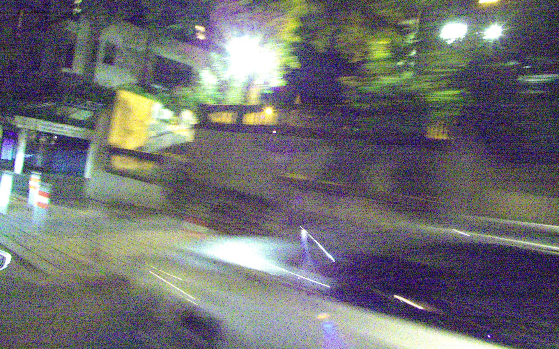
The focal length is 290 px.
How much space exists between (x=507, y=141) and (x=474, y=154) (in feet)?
1.56

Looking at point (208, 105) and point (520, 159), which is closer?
point (520, 159)

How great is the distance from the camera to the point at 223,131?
1189cm

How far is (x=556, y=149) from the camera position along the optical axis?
4101 mm

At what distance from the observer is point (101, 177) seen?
10516mm

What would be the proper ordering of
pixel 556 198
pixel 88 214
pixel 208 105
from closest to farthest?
pixel 556 198 → pixel 88 214 → pixel 208 105

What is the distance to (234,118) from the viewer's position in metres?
12.0

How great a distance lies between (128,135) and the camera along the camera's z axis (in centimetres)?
1112

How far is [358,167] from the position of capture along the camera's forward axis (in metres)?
8.98

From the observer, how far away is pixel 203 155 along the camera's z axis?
12.5 m

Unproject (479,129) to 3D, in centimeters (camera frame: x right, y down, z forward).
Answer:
(333, -85, 480)

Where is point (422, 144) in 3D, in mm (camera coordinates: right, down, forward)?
(3948, -1012, 8018)

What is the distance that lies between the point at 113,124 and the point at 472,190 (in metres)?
11.2

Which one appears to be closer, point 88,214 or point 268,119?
point 88,214

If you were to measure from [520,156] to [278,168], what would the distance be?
7.09m

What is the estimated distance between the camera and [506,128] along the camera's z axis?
14.8 ft

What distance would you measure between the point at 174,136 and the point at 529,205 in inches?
587

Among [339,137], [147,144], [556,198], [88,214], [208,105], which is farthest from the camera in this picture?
[147,144]

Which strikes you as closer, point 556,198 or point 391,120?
point 556,198

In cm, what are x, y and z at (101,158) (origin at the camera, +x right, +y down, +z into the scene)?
(-668, -84, 1071)

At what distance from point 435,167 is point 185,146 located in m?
11.8

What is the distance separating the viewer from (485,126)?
15.6ft

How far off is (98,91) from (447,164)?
2022 cm
